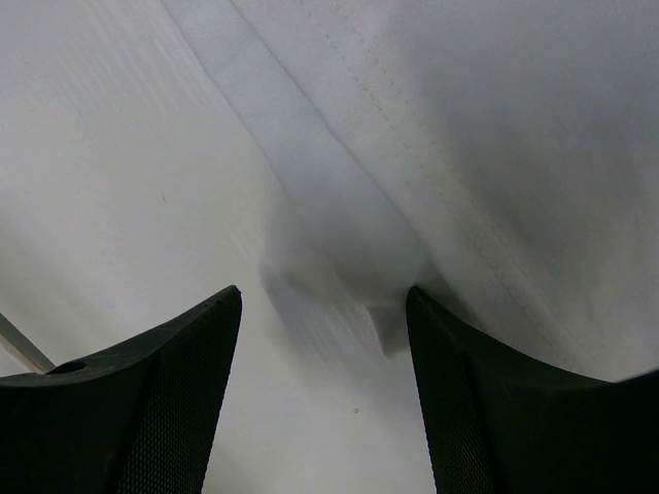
(1) how much further back is the spot at pixel 461,53 compared to the spot at pixel 574,434
[centimeters]
Solution: 4.8
(2) Is the spot at pixel 534,354 or is the spot at pixel 579,46 the farther one from the camera?
Solution: spot at pixel 534,354
(3) I need to know: is the spot at pixel 302,393 over 9 cm from the camera?
Solution: Yes.
(4) Tell me the distance between the spot at pixel 461,53 and the spot at pixel 344,74. [centimeters]
Solution: 3.0
